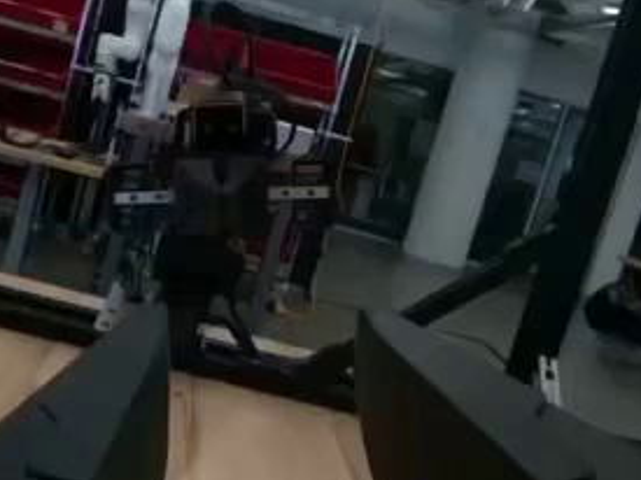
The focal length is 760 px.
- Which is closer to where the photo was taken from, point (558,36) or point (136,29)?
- point (136,29)
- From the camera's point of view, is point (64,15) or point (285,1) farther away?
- point (285,1)
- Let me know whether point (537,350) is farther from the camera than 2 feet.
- yes
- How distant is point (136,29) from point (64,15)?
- ~3.7 feet
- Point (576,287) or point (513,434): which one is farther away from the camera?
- point (576,287)
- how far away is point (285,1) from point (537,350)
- ~15.7 feet
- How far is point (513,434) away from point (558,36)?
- ~19.6 feet
